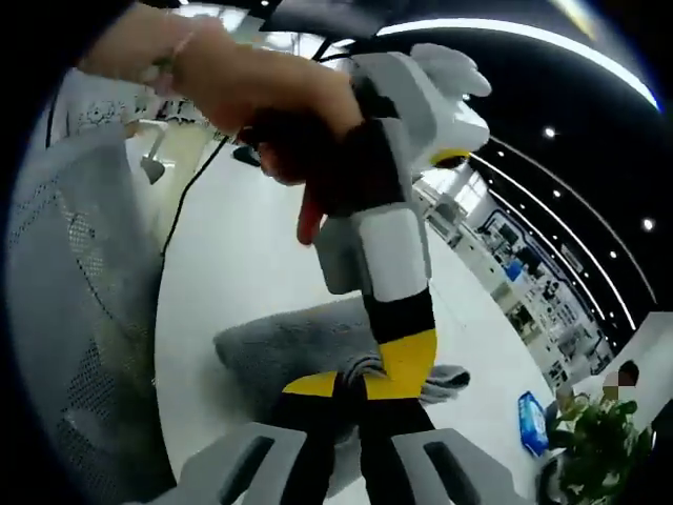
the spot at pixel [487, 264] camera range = 229.0 cm
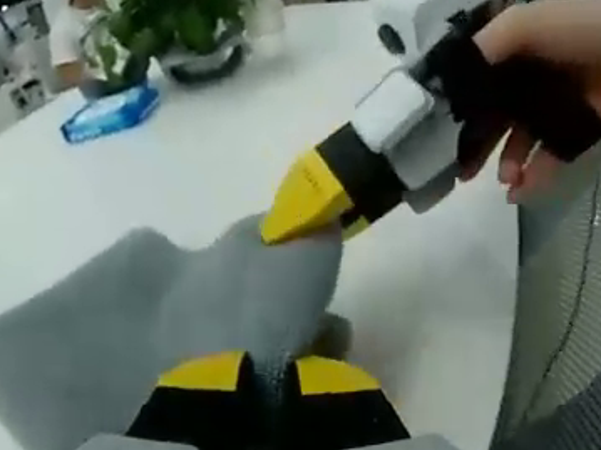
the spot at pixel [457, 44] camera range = 13.1 cm
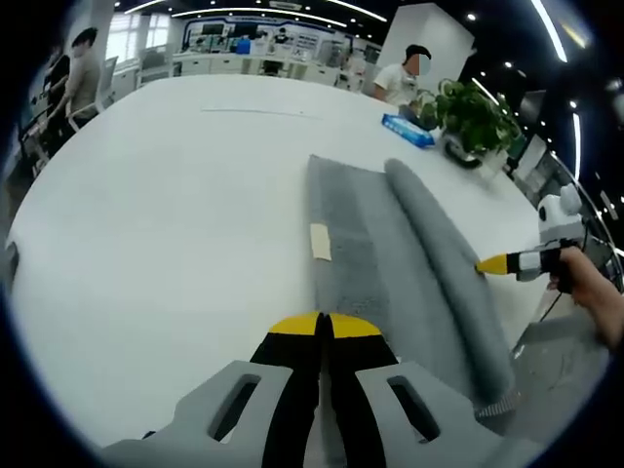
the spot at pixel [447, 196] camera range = 36.1 cm
